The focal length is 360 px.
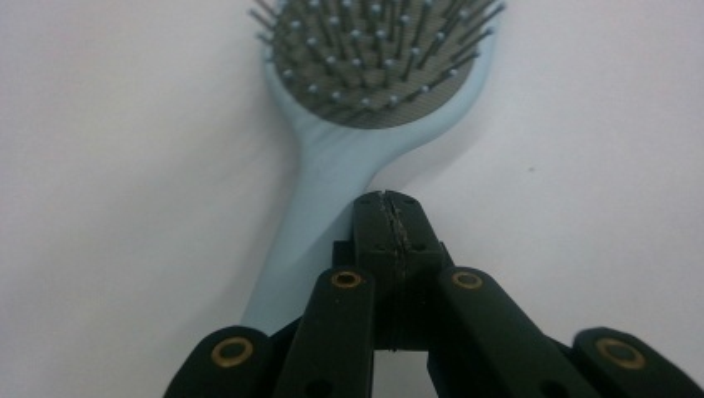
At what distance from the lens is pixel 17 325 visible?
0.12 m

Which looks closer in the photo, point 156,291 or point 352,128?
point 352,128

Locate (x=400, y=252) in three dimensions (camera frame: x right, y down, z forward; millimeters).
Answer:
(10, 11, 74)

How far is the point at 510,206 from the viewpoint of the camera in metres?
0.12

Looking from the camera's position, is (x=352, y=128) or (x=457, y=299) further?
(x=352, y=128)

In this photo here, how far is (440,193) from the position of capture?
4.71 inches

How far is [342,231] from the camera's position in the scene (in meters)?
0.09

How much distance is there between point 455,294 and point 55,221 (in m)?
0.13

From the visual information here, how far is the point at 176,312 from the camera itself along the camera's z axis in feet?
0.38

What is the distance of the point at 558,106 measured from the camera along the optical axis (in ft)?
0.41

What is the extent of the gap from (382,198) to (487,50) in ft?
0.16

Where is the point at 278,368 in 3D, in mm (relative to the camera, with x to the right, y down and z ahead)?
(-12, 27, 58)

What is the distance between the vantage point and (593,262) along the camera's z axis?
0.374ft

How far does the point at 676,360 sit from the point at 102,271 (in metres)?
0.18

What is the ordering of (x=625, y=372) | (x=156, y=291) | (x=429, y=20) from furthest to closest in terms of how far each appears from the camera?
(x=156, y=291)
(x=429, y=20)
(x=625, y=372)

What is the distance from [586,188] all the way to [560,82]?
1.51 inches

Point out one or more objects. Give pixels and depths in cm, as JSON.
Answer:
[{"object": "hairbrush", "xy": [366, 100], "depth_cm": 9.0}]

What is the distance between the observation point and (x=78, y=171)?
0.12 m
